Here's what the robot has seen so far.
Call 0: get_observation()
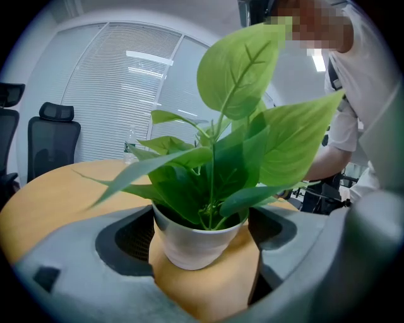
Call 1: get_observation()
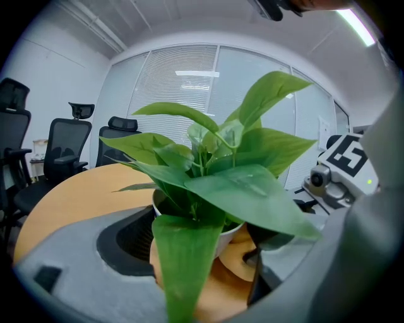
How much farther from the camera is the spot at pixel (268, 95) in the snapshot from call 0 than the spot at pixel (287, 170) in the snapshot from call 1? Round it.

75 centimeters

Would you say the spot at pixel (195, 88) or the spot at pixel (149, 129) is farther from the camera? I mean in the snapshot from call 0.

The spot at pixel (195, 88)

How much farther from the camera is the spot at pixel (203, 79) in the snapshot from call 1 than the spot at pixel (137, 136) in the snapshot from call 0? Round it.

16 centimeters

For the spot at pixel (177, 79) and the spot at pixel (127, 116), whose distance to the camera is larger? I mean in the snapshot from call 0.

The spot at pixel (177, 79)

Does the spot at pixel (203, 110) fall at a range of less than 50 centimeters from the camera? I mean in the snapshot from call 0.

No

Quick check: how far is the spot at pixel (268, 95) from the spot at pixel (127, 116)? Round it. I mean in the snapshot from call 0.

262 centimeters

